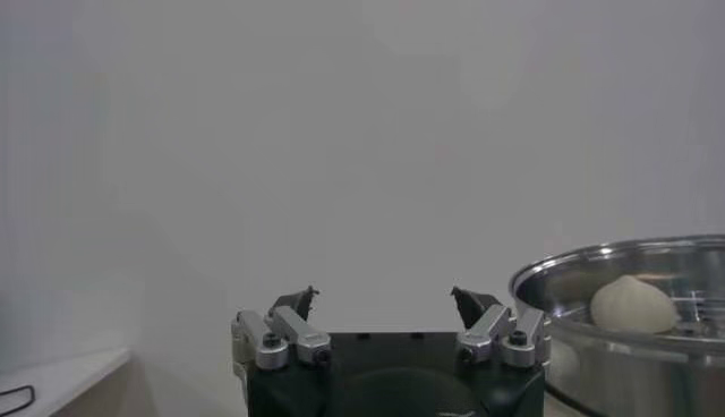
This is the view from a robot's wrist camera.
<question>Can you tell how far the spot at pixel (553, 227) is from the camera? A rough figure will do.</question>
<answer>65 cm</answer>
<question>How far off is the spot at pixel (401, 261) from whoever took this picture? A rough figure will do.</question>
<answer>65 cm</answer>
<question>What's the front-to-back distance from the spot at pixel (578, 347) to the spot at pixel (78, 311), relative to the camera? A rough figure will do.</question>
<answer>38 cm</answer>
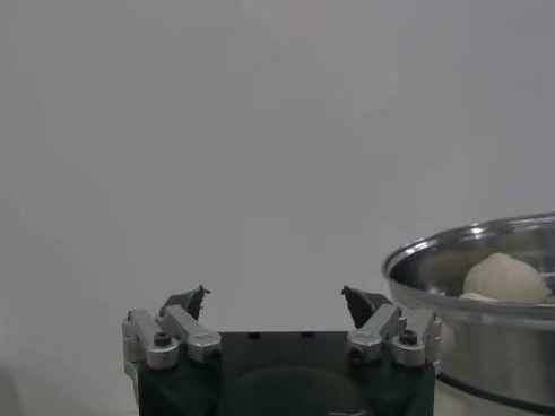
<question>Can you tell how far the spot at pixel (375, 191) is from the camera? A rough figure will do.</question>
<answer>65 cm</answer>
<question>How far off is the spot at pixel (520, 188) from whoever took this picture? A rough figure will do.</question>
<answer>68 cm</answer>
